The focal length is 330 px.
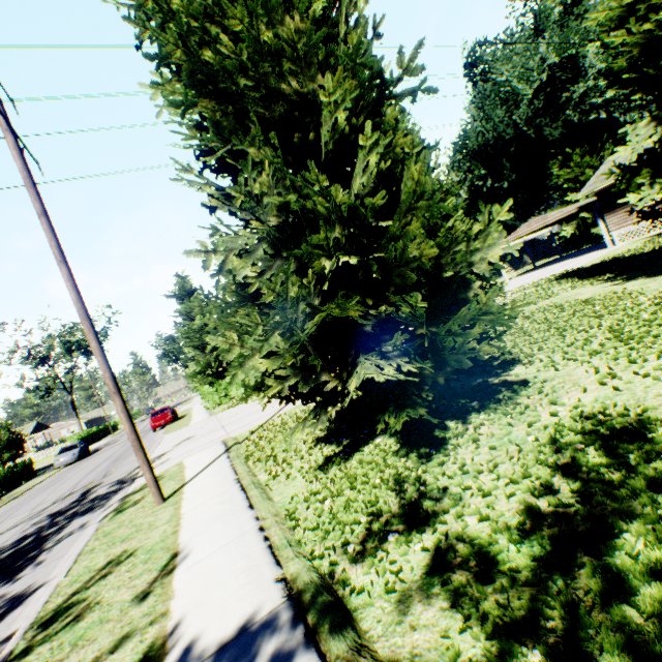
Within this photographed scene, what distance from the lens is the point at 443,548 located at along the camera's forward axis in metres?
3.04

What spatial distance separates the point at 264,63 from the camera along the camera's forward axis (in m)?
4.35

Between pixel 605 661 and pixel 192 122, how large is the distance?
312 inches

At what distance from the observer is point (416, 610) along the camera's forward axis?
8.37ft

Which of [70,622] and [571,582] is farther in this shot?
[70,622]

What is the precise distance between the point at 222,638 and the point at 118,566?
133 inches

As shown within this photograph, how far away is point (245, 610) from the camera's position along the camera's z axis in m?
3.13

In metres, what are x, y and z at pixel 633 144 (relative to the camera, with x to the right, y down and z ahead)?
(8.15, -5.03, 8.91)

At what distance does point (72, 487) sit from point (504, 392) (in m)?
18.9

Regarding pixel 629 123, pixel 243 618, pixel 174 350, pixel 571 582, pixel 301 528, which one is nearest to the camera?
pixel 571 582

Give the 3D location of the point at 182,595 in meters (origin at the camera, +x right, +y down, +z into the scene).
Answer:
(-1.69, 3.01, 3.77)

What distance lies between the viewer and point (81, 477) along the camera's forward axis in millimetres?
17781

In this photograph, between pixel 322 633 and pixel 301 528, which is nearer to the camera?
pixel 322 633

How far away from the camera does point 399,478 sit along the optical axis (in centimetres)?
452

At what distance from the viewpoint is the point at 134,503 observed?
8281mm

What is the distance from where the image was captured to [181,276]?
97.0 feet

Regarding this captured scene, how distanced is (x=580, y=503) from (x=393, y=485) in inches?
82.3

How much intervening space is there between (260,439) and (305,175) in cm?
821

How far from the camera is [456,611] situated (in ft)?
7.93

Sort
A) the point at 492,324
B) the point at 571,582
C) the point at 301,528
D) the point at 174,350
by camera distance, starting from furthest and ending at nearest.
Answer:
the point at 174,350 > the point at 301,528 > the point at 492,324 > the point at 571,582

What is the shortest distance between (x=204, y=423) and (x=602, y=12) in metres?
22.3

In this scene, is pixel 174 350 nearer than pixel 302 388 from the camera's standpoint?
No

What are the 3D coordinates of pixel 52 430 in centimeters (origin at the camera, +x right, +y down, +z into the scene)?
(-6532, 2339, 7756)
